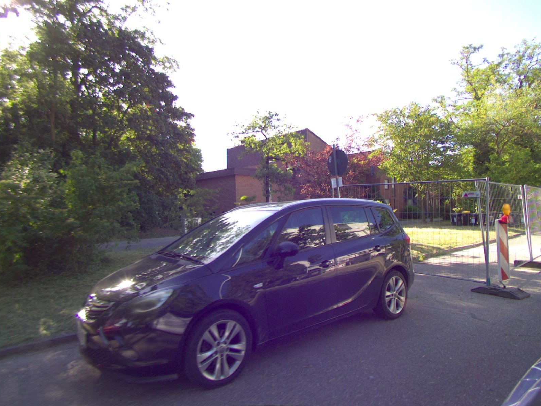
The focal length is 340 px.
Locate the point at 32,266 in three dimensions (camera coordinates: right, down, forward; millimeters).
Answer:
(-5069, 1294, 7207)

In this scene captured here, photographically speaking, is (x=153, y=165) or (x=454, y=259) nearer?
(x=454, y=259)

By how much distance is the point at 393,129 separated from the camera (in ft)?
85.4

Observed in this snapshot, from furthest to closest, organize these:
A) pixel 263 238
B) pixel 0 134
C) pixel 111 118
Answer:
pixel 0 134
pixel 111 118
pixel 263 238

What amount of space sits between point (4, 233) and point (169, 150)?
687 inches

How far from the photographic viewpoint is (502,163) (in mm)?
24119

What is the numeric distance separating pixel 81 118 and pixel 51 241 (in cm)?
1198

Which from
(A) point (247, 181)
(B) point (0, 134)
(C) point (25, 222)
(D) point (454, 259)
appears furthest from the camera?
(A) point (247, 181)

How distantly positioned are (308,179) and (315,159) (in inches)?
33.5

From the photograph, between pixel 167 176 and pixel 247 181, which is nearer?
pixel 167 176

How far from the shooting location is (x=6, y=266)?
6.26 m

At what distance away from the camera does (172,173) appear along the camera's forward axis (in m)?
21.3

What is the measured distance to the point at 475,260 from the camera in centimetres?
941

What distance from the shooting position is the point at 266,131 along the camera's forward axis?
46.4 feet

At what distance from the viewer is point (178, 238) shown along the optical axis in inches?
176

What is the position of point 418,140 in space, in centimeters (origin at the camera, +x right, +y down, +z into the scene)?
(1160, -472, 2619)

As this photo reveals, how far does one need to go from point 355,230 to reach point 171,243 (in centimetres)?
239

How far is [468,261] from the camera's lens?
9018mm

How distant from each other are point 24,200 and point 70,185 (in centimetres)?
81

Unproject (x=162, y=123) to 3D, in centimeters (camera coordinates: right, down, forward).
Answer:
(-603, -424, 1870)

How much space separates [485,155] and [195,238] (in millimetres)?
32233

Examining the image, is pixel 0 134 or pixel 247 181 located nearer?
pixel 0 134

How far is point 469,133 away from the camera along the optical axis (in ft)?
82.7
